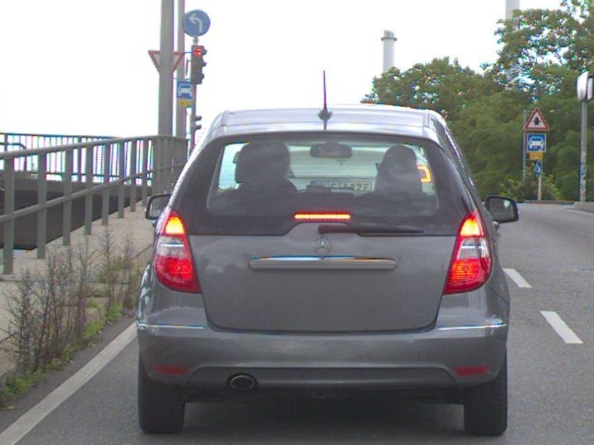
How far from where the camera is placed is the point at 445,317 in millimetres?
13009

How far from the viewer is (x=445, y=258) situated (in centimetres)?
1301

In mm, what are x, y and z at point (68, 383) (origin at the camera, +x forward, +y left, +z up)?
(16226, 1294, -906)

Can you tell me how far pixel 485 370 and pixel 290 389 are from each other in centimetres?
90

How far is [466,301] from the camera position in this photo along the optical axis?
503 inches

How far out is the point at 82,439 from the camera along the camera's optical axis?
13.7 m

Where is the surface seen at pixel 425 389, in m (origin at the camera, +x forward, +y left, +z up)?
(12.95, -0.58, -0.75)

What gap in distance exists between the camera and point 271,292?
13061 millimetres

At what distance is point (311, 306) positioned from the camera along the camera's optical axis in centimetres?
1308

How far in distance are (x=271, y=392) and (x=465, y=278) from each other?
1023 mm

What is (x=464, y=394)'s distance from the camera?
1298cm

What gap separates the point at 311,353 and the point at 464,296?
0.74 meters

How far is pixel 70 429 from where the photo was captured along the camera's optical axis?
46.0 ft

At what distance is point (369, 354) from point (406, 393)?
254 millimetres

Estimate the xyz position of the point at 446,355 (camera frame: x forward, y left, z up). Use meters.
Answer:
(12.96, -0.68, -0.60)

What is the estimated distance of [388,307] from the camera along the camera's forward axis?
13.1 meters
